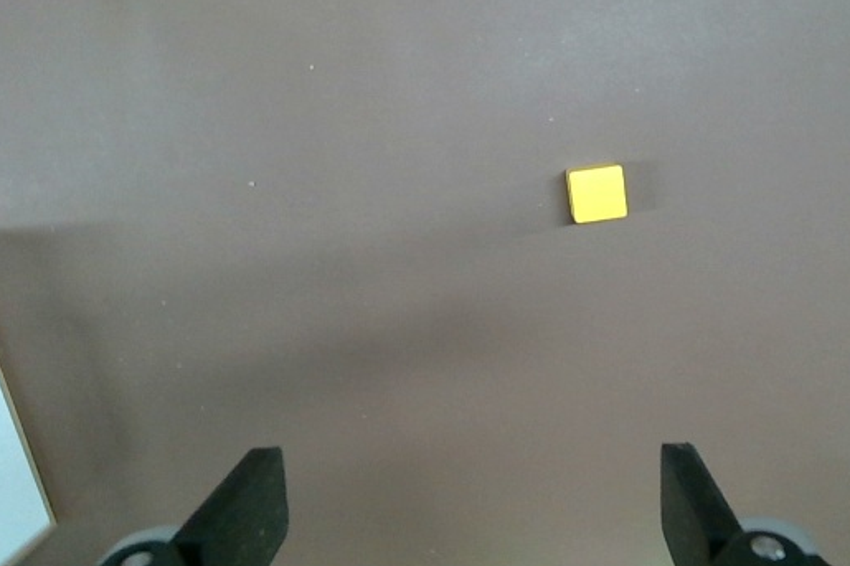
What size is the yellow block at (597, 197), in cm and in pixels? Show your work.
Actual size: about 5.2 cm
Edges: (593, 165), (600, 219)
Size in the image = sqrt((600 - 593)^2 + (219 - 165)^2) = 54 px
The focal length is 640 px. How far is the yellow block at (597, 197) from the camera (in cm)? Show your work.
Depth = focal length * actual size / size in the image = 640 * 5.2 / 54 = 61.6 cm
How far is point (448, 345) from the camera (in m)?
0.69
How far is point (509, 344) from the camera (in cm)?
68.3
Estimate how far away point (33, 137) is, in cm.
65.4
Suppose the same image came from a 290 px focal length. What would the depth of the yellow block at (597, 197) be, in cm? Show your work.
Depth = focal length * actual size / size in the image = 290 * 5.2 / 54 = 27.9 cm
